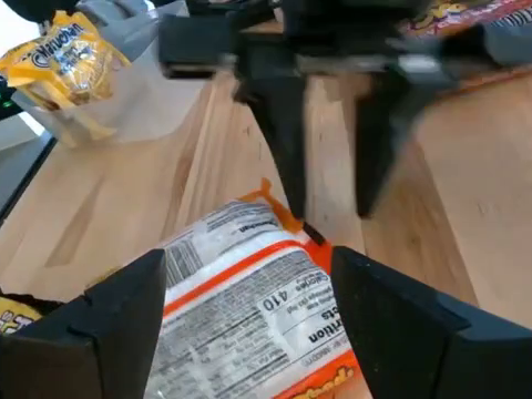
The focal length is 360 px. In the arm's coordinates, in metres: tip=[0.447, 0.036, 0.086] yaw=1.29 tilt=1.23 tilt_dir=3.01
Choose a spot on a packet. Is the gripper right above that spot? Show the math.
Packet: pixel (246, 321)
Spot straight below the gripper: (304, 353)
Gap right in the image ≈ -0.022 m
Gap up in the image ≈ 0.015 m
Image right, in the arm's axes = (cos(yaw), sin(yaw)) = (cos(1.29), sin(1.29)) = (0.277, 0.961)
Image up, in the arm's axes = (-sin(yaw), cos(yaw)) = (-0.961, 0.277)
Move = gap right × image right + gap up × image up = -0.022 × (0.277, 0.961) + 0.015 × (-0.961, 0.277) = (-0.021, -0.017) m
Target = tip + move = (0.447, 0.036) + (-0.021, -0.017) = (0.426, 0.019) m
Distance to move = √((-0.021)² + (-0.017)²) = 0.027 m
Lined up (within 0.02 m)? 0.027 ≥ 0.02, so no
